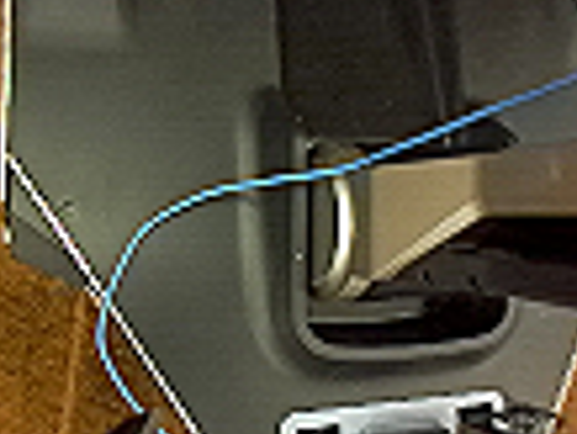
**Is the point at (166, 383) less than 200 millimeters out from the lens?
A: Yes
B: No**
B

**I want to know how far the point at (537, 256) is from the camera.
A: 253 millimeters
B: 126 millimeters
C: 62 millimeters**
A

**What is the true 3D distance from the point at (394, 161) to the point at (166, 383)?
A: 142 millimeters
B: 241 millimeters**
B

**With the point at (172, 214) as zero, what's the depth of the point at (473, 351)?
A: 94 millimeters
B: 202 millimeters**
A

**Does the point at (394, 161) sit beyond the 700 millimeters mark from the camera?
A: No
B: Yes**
A

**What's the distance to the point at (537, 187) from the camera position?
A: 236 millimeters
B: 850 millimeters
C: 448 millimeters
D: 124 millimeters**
A

